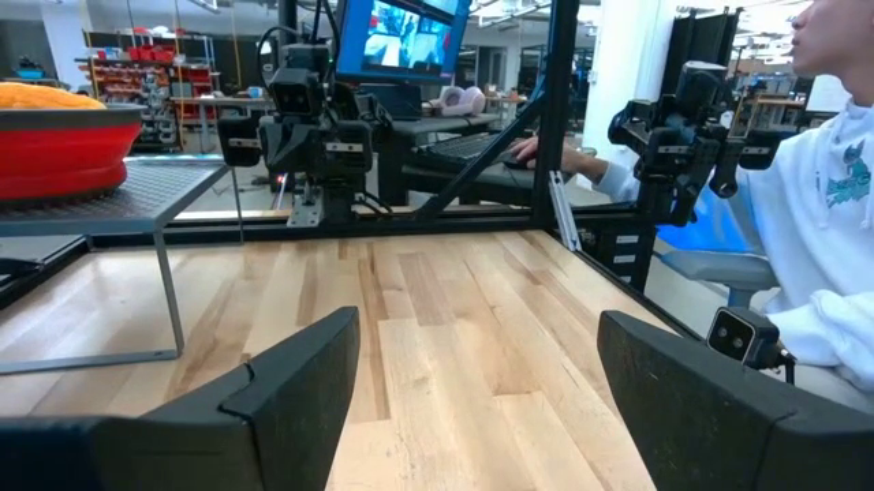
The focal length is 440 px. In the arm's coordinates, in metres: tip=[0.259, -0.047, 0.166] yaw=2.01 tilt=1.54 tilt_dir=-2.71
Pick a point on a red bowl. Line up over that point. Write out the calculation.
Red bowl: pixel (64, 145)
Spot straight below the gripper: below the picture
Gap right in the picture ≈ -0.317 m
Gap up in the picture ≈ 0.267 m
Picture right, in the arm's axes = (cos(yaw), sin(yaw)) = (cos(2.01), sin(2.01)) = (-0.425, 0.905)
Picture up, in the arm's axes = (-sin(yaw), cos(yaw)) = (-0.905, -0.425)
Move = gap right × picture right + gap up × picture up = -0.317 × (-0.425, 0.905) + 0.267 × (-0.905, -0.425) = (-0.107, -0.400) m
New position = tip + move = (0.259, -0.047) + (-0.107, -0.400) = (0.152, -0.447) m
Distance to move = √((-0.107)² + (-0.400)²) = 0.414 m
Lined up already (within 0.02 m)? 0.414 ≥ 0.02, so no
